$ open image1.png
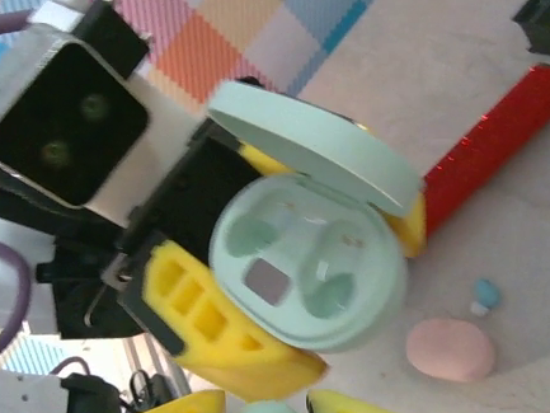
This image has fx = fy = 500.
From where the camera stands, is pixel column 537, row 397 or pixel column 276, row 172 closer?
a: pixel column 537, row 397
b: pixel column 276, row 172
b: pixel column 276, row 172
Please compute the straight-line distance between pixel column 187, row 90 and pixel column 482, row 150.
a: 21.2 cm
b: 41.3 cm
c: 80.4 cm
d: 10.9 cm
b: 41.3 cm
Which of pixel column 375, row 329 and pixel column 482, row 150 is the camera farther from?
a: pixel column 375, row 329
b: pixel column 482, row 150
b: pixel column 482, row 150
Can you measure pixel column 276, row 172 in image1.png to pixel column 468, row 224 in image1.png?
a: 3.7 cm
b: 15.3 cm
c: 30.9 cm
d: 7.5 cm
c: 30.9 cm
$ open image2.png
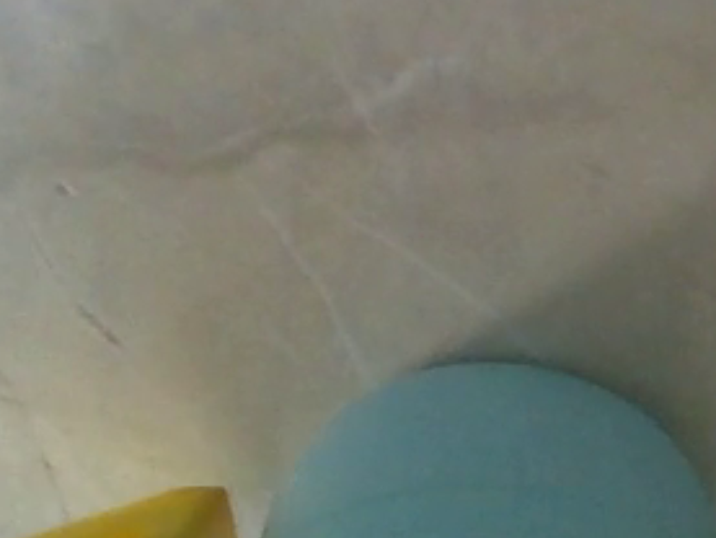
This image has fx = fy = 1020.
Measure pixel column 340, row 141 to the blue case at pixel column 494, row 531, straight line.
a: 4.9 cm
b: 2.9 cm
b: 2.9 cm
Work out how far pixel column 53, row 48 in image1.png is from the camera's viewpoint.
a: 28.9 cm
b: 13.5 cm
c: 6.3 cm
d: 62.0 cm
b: 13.5 cm
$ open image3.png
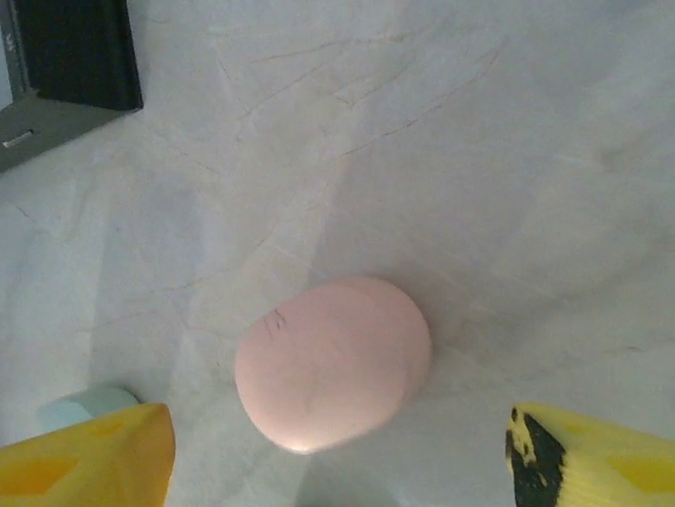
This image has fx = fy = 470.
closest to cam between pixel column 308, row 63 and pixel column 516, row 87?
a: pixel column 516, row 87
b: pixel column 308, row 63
a: pixel column 516, row 87
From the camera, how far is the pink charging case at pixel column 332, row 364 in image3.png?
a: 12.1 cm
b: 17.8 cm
a: 12.1 cm
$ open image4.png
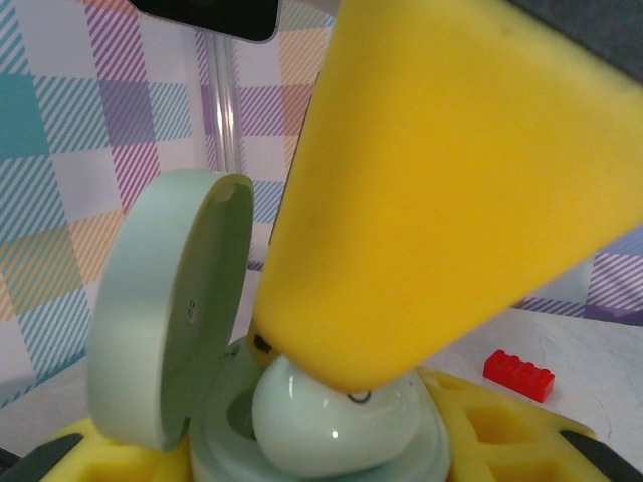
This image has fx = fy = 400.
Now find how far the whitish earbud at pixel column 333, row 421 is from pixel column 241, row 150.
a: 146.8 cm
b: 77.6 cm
b: 77.6 cm
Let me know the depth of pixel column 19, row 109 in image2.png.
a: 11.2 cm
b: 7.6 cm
b: 7.6 cm
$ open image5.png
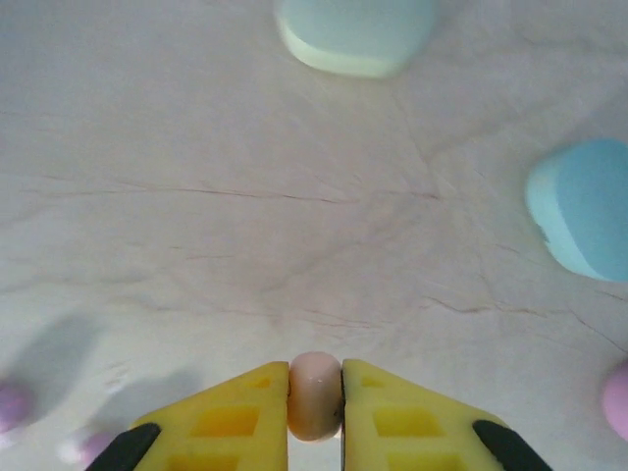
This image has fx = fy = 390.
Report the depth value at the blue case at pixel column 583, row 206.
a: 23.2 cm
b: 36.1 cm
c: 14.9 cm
c: 14.9 cm
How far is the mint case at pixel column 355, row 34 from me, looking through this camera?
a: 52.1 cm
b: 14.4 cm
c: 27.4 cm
b: 14.4 cm
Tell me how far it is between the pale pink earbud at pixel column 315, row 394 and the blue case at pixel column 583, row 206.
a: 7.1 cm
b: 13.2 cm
b: 13.2 cm
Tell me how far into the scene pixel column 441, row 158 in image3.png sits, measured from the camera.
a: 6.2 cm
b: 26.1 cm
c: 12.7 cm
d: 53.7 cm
c: 12.7 cm
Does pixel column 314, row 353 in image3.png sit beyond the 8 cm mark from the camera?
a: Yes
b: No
a: Yes
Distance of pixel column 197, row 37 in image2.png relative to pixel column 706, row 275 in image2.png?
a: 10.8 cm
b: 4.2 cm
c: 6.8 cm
b: 4.2 cm
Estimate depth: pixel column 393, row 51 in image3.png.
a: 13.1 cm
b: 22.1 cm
a: 13.1 cm
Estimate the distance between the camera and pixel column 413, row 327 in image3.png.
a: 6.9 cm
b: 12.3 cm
b: 12.3 cm
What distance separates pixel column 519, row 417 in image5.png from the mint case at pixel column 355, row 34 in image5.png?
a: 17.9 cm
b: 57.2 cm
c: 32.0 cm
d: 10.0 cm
a: 17.9 cm
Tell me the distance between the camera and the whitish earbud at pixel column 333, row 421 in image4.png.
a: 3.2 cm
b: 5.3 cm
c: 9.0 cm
b: 5.3 cm
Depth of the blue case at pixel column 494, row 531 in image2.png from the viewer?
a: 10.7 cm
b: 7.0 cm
b: 7.0 cm
